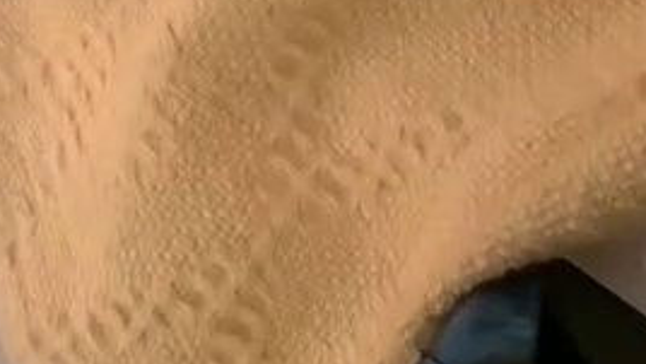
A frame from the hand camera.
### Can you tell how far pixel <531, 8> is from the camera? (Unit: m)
0.112 metres

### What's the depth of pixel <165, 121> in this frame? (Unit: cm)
14.1 centimetres

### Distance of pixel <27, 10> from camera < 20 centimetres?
Yep

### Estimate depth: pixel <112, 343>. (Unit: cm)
14.8 centimetres

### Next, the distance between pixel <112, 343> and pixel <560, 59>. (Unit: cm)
9.4 centimetres

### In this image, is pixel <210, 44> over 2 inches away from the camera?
Yep

